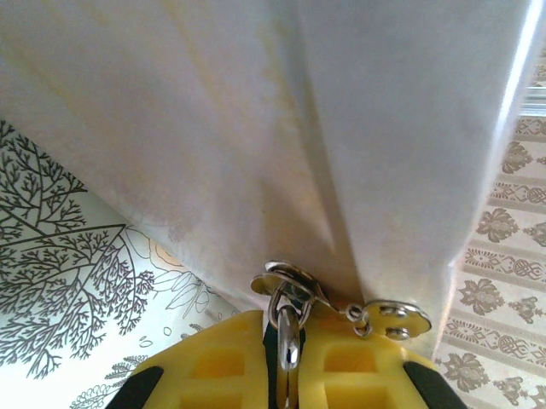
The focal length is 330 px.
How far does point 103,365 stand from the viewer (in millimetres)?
111

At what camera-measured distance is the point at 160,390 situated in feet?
0.186

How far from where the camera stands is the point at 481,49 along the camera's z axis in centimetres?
3.5

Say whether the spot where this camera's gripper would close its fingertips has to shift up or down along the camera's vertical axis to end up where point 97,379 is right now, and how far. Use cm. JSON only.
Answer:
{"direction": "down", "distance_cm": 2.4}

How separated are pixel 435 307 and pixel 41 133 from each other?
0.306 feet

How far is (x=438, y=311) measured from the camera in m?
0.066

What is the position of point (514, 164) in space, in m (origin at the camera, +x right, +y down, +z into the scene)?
(0.473, -0.082, 0.654)

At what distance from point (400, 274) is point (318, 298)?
0.82 inches

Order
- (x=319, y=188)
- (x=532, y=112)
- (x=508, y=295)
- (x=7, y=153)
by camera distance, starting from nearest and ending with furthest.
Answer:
(x=319, y=188) → (x=7, y=153) → (x=508, y=295) → (x=532, y=112)

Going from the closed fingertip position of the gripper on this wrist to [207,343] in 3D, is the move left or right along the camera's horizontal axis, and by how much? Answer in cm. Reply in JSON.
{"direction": "left", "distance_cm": 1.7}

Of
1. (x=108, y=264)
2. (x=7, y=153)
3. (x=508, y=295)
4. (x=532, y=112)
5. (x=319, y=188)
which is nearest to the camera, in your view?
(x=319, y=188)

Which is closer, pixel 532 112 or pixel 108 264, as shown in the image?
pixel 108 264

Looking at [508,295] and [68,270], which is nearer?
[68,270]

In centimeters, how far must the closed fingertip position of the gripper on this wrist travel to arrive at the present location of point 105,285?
5.8

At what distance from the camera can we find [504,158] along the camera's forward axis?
2.173 feet

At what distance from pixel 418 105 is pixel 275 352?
5.5 centimetres

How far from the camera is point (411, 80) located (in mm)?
38

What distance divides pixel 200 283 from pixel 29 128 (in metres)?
0.092

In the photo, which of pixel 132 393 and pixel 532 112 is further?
pixel 532 112

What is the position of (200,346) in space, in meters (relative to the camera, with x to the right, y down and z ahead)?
(-0.016, 0.031, 0.072)

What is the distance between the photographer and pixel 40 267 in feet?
0.288

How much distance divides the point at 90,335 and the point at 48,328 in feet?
0.048

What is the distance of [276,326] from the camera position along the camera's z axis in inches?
2.78

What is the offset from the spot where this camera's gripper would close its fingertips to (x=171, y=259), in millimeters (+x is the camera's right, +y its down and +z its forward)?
(-42, -13, 35)

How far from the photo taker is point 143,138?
64mm

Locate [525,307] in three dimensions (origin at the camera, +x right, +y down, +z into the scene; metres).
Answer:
(0.448, 0.184, 0.591)
